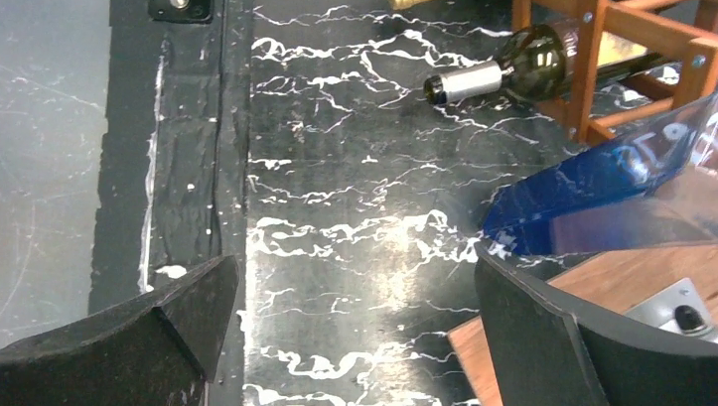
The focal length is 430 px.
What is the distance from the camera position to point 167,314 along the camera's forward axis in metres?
0.096

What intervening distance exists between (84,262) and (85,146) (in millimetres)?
123

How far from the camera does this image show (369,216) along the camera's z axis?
47.0 centimetres

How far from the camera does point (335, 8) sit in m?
0.503

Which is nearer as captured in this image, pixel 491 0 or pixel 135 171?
pixel 135 171

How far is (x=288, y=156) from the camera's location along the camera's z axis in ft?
1.553

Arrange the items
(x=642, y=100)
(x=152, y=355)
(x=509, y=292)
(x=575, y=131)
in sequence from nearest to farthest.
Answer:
1. (x=152, y=355)
2. (x=509, y=292)
3. (x=575, y=131)
4. (x=642, y=100)

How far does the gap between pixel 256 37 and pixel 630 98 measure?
0.445 metres

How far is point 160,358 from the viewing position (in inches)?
3.67

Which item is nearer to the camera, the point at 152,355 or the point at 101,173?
the point at 152,355

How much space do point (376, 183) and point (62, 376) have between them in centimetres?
42.1

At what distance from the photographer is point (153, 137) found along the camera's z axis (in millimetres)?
465

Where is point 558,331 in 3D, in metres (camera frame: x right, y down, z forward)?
(0.040, 0.026, 0.086)

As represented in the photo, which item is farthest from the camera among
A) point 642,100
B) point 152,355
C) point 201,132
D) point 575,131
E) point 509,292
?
point 642,100

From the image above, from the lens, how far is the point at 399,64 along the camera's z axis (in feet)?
1.636

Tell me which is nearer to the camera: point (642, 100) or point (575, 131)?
point (575, 131)

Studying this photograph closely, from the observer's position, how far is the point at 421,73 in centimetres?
49.9

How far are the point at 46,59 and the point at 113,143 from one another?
12.3 centimetres

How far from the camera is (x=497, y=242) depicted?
474 millimetres

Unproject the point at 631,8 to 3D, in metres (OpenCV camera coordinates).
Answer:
(0.207, -0.148, 0.325)

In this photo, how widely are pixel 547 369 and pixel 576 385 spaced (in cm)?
1.2

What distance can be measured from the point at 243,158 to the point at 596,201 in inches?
13.59

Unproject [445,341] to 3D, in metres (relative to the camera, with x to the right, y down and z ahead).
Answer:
(0.092, 0.148, 0.455)
